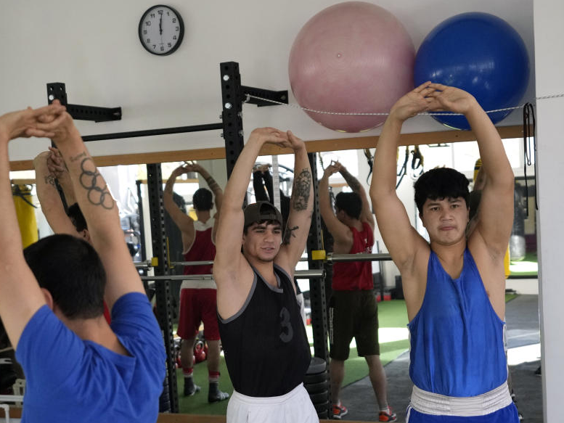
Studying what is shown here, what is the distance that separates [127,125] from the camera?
426 cm

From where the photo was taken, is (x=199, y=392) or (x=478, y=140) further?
(x=199, y=392)

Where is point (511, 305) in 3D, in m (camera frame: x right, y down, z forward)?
(1.90, 0.78, 5.52)

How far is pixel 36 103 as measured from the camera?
4473 millimetres

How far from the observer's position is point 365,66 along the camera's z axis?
3099 millimetres

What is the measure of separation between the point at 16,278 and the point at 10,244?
0.07 m

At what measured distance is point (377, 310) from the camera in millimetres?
4698

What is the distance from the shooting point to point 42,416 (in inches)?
51.7

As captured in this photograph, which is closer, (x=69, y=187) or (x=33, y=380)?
(x=33, y=380)

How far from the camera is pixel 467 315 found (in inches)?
89.6

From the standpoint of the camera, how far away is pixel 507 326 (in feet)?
19.8

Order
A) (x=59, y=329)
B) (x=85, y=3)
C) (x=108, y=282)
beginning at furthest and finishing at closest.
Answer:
(x=85, y=3) > (x=108, y=282) > (x=59, y=329)

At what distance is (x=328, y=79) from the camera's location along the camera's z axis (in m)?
3.12

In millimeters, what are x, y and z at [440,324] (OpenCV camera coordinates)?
(549, 391, 2300)

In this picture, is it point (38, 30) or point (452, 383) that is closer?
point (452, 383)

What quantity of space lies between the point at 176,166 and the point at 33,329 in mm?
3323

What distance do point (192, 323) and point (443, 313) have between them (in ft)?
9.93

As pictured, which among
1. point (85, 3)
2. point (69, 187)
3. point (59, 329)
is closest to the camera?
point (59, 329)

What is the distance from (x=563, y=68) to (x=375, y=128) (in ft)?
3.36

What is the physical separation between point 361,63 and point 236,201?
996mm

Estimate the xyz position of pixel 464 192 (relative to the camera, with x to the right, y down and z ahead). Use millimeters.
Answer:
(660, -68, 2407)

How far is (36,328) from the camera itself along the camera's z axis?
124cm

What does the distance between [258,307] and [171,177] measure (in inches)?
87.2
